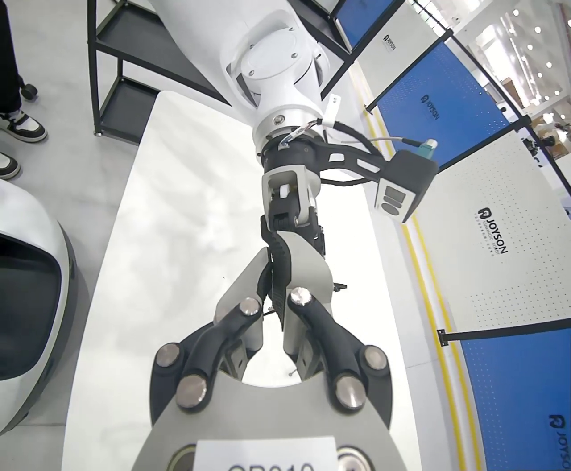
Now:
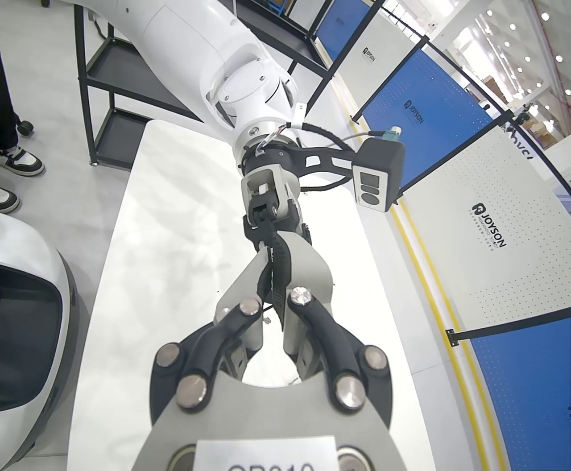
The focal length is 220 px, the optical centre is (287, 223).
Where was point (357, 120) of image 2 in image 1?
[371, 110]
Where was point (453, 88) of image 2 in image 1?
[473, 86]
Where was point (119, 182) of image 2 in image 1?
[124, 155]
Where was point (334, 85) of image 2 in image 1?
[351, 71]
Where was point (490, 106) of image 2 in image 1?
[506, 109]
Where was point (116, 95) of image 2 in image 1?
[125, 63]
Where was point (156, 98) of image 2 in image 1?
[167, 69]
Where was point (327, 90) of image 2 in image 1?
[345, 75]
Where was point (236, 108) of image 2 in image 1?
[261, 86]
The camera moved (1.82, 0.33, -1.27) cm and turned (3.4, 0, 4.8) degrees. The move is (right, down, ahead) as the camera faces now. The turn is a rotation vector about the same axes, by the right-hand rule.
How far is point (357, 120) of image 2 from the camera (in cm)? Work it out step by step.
Match in image 1: (371, 110)
Lens distortion: small
Without the rotation = (371, 110) rotated by (-3.4, 0, -4.8) degrees = (360, 120)
Parallax in x = 360 − 357 = 3 px, too small to triangulate
Depth ≈ 184.5 cm
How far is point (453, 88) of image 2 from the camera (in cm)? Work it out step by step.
Match in image 1: (473, 86)
Lens distortion: too large to triangulate
Depth ≈ 138.4 cm
